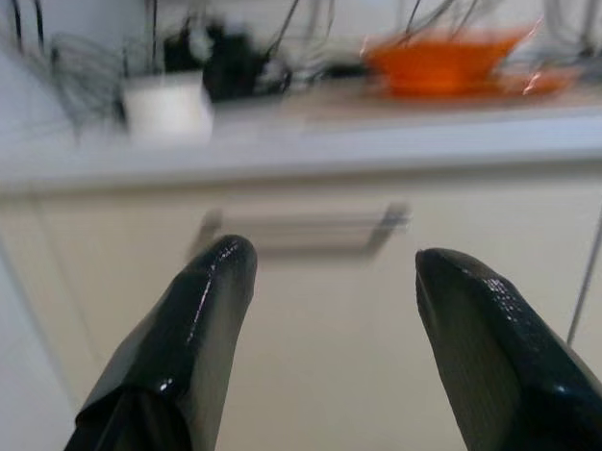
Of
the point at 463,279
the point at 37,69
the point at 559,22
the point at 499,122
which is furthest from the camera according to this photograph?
the point at 559,22

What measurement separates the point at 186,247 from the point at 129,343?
0.38 m

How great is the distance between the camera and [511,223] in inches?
15.21

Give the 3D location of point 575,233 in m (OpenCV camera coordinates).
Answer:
(0.275, 0.008, 0.387)

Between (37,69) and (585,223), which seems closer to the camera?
(585,223)

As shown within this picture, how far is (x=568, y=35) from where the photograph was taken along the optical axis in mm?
803

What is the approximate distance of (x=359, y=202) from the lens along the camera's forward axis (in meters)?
0.39

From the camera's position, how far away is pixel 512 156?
349 mm

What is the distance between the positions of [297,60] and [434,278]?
83.6 cm

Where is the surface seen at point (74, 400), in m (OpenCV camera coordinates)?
(-0.327, 0.252, 0.556)

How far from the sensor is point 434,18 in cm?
79.0

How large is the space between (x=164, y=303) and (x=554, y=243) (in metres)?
0.43

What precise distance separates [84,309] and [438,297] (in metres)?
0.50

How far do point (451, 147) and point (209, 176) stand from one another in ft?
0.74

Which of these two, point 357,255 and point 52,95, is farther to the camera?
point 52,95

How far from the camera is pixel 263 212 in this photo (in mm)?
398

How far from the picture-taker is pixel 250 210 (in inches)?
15.66

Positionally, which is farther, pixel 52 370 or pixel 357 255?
pixel 52 370

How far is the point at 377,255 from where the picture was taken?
41.0 cm

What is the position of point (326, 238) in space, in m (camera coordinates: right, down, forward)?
(0.026, 0.014, 0.406)

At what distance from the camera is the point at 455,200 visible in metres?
0.38

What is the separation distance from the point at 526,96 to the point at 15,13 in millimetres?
640

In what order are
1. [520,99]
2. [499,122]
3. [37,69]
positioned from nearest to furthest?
[499,122] < [520,99] < [37,69]
